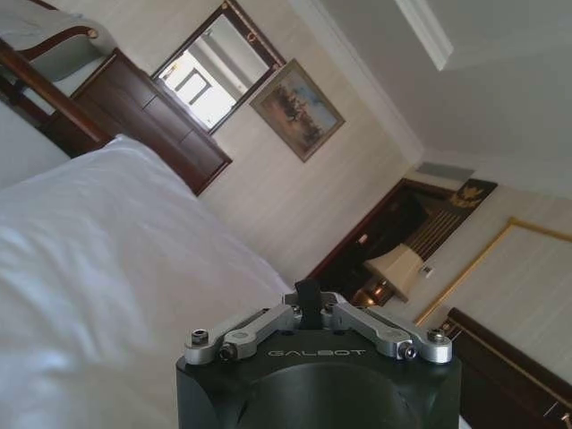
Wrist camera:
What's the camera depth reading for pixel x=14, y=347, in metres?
0.23m

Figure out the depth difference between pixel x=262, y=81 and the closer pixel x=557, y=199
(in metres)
0.87m

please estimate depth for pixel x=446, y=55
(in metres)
2.68m

